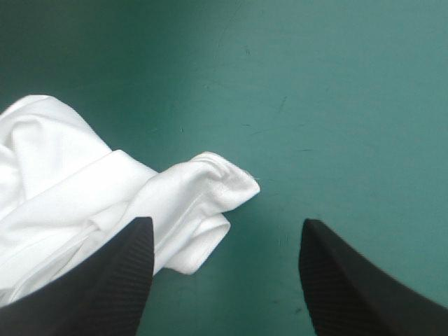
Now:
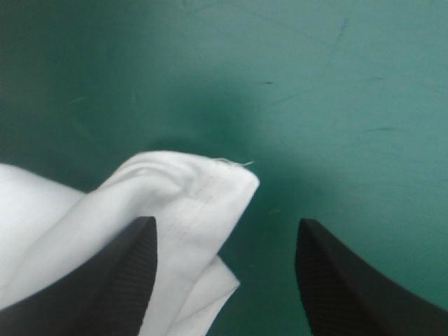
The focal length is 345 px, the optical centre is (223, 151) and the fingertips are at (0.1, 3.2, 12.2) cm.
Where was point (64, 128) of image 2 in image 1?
[146, 143]
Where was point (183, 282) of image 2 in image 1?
[202, 215]
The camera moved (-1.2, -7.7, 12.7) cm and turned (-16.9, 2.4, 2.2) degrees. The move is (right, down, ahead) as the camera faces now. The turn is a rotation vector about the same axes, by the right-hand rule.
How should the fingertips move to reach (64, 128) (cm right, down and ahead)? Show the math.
In image 1: (146, 143)
Lens distortion: small
Corrected for the turn = (146, 143) rotated by (16.9, -2.4, -2.2) degrees = (124, 40)
Disparity in y = 40 − 128 = -88 px
Pixels from centre = 40 − 151 = -111 px
Depth = (focal length × move down − pixels from centre × move ahead) ÷ disparity = (345 × (-7.7) − (-111) × 12.7) ÷ (-88) = (-2656.5 − (-1409.7)) ÷ (-88) = -1246.8 ÷ (-88) = 14.2 cm
Right of the camera = (x − centre x) × depth ÷ focal length = (64 − 223) × 14.2 ÷ 345 = -6.5 cm
Down from the camera = (y − centre y) × depth ÷ focal length = (128 − 151) × 14.2 ÷ 345 = -0.9 cm
Offset = (right, down, depth) − fingertips = (-6.5, -0.9, 14.2) − (0.1, 3.2, 12.2) = (-6.6, -4.1, 2.0) cm
Would closing now pinch that exact spot? no
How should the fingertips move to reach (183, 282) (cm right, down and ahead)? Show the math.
In image 1: (202, 215)
Lens distortion: small
Corrected for the turn = (202, 215) rotated by (16.9, -2.4, -2.2) degrees = (188, 113)
Disparity in y = 113 − 282 = -169 px
Pixels from centre = 113 − 151 = -38 px
Depth = (focal length × move down − pixels from centre × move ahead) ÷ disparity = (345 × (-7.7) − (-38) × 12.7) ÷ (-169) = (-2656.5 − (-482.6)) ÷ (-169) = -2173.9 ÷ (-169) = 12.9 cm
Right of the camera = (x − centre x) × depth ÷ focal length = (183 − 223) × 12.9 ÷ 345 = -1.5 cm
Down from the camera = (y − centre y) × depth ÷ focal length = (282 − 151) × 12.9 ÷ 345 = 4.9 cm
Offset = (right, down, depth) − fingertips = (-1.5, 4.9, 12.9) − (0.1, 3.2, 12.2) = (-1.6, 1.7, 0.7) cm
Would closing now pinch that exact spot? no
